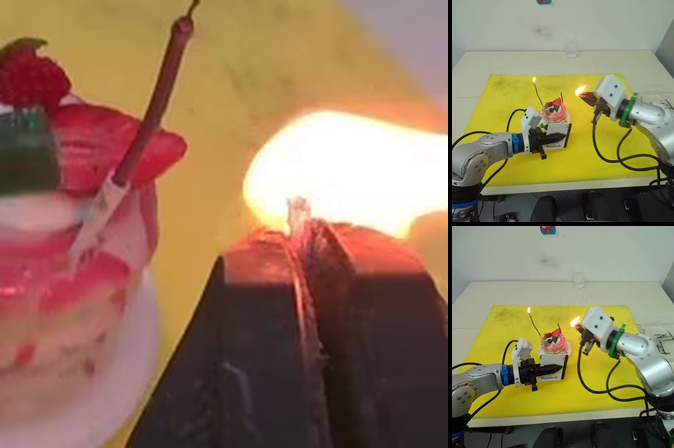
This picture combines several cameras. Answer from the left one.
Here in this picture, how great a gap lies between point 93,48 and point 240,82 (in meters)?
0.070

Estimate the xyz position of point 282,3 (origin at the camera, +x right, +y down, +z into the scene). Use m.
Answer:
(0.032, -0.120, 0.474)

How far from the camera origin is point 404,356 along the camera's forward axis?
0.234 ft

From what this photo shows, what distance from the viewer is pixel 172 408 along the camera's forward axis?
70 mm

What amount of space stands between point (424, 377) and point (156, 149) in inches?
5.98

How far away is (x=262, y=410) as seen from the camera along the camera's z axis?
6.6 cm

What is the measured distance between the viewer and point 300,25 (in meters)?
0.464

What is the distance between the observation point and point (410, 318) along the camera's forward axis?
7.5 cm

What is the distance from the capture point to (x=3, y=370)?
0.723ft

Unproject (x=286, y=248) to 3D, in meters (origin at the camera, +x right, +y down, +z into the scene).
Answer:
(0.006, 0.003, 0.092)

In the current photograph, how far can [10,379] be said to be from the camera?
0.225 m

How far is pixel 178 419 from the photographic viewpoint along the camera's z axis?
0.226ft

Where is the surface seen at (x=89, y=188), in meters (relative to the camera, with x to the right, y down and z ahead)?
(-0.033, -0.009, 0.212)

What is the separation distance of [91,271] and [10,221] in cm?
2.3

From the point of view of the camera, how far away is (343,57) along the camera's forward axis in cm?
46.0
